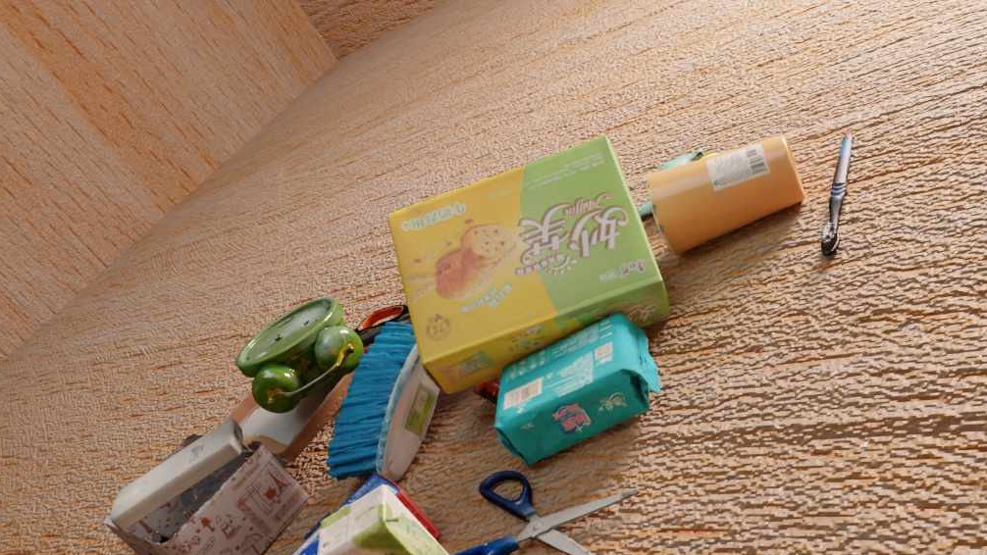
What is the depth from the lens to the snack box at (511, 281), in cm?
77.0
